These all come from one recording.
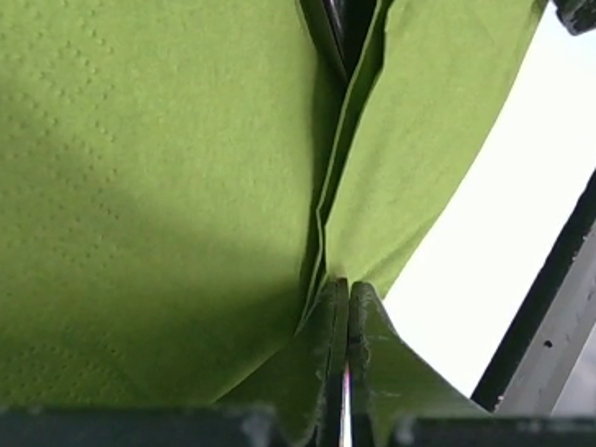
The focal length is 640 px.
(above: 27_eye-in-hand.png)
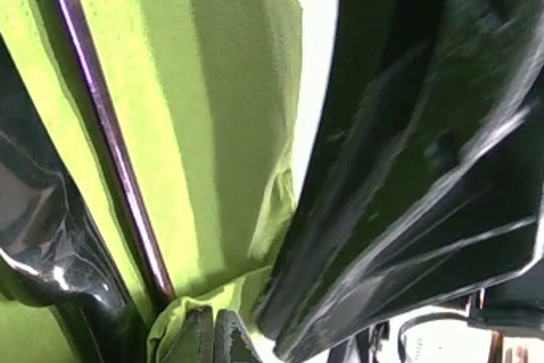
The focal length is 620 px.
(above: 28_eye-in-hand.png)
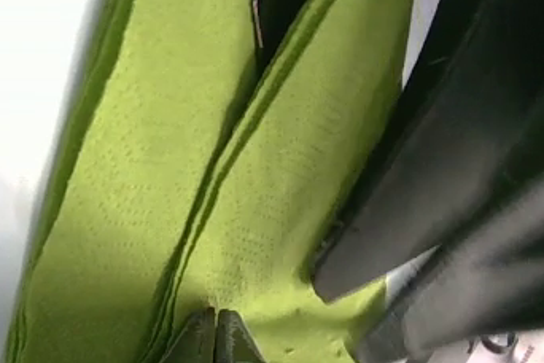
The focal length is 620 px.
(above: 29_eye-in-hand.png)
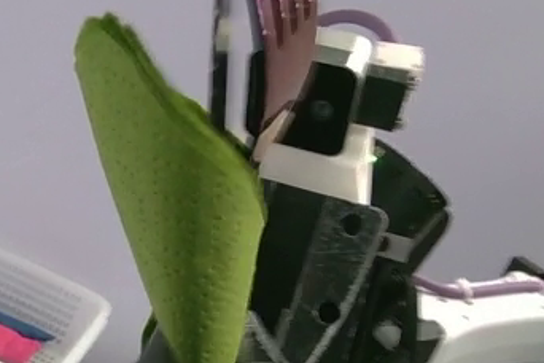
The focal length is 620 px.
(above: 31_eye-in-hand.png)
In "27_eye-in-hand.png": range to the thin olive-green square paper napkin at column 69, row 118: 8 centimeters
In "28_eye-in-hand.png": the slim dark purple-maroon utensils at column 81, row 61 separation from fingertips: 7 centimeters
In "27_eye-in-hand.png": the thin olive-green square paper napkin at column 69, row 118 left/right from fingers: Left 4 centimeters
